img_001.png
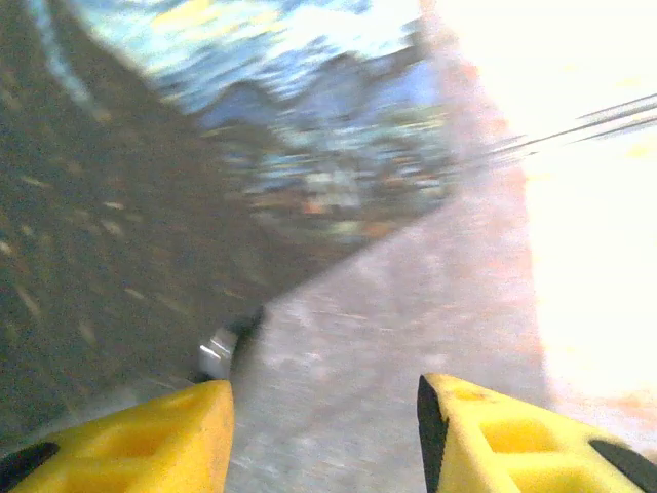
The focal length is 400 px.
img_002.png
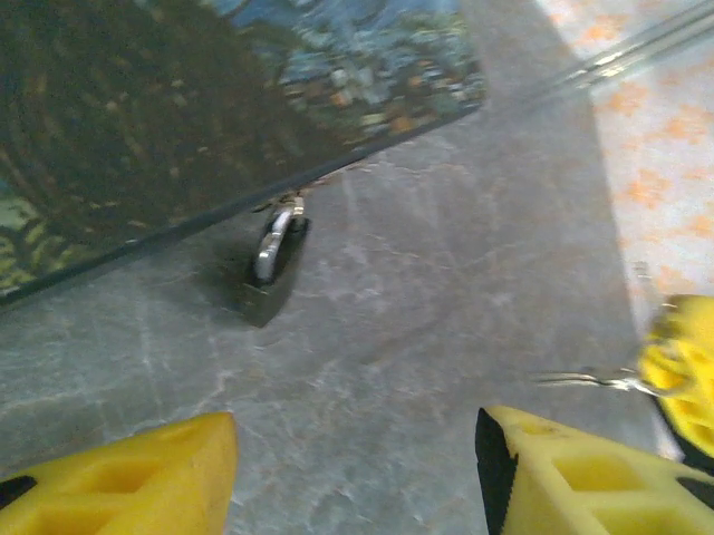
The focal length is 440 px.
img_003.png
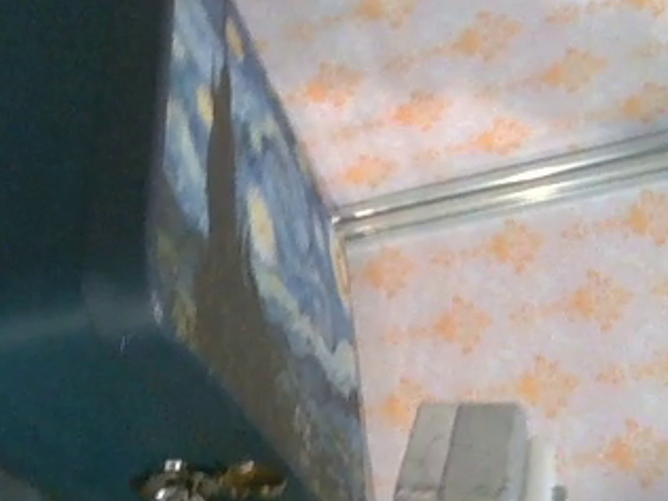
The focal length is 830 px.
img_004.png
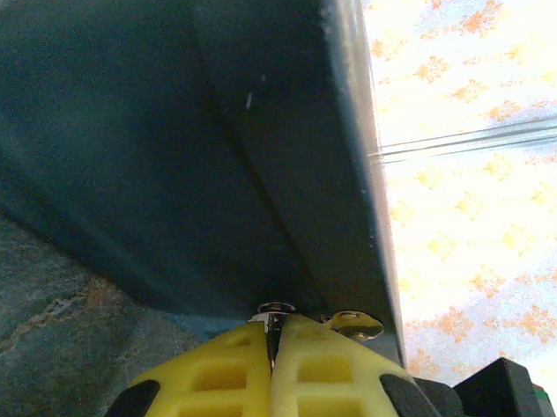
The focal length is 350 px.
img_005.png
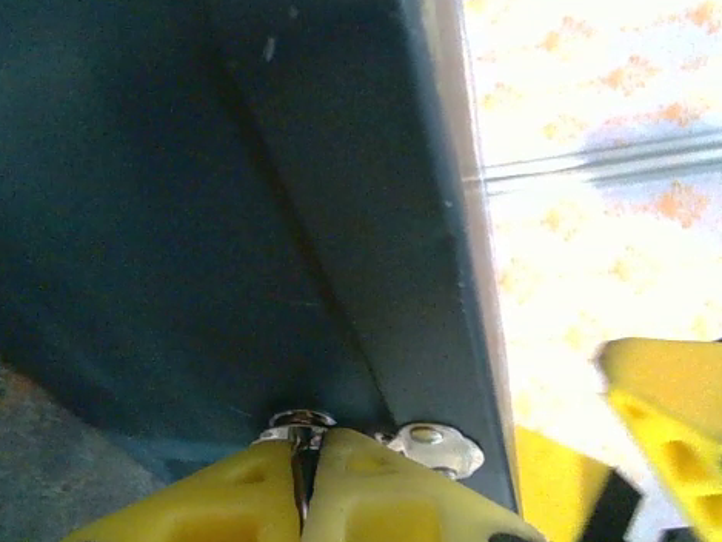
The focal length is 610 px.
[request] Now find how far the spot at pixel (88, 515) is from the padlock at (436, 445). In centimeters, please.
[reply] 6.4
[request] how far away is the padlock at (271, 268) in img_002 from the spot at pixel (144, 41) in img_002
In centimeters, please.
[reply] 7.1
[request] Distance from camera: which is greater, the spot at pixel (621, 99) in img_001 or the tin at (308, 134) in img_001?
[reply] spot at pixel (621, 99) in img_001
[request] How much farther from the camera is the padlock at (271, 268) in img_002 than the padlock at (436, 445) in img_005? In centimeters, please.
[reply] 2.5
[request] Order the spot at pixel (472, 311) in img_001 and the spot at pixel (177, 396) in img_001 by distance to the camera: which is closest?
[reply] spot at pixel (177, 396) in img_001
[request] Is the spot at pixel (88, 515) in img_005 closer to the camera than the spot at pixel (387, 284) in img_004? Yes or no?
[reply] no
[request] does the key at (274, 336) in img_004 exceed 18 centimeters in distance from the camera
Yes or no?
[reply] no
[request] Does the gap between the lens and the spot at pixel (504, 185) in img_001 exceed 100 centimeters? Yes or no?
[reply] no
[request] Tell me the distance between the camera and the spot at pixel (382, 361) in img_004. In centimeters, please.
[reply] 6.8
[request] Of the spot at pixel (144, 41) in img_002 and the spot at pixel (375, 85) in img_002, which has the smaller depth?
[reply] spot at pixel (144, 41) in img_002
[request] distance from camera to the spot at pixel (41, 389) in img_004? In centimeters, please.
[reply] 7.5
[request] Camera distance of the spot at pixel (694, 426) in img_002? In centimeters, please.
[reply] 15.9
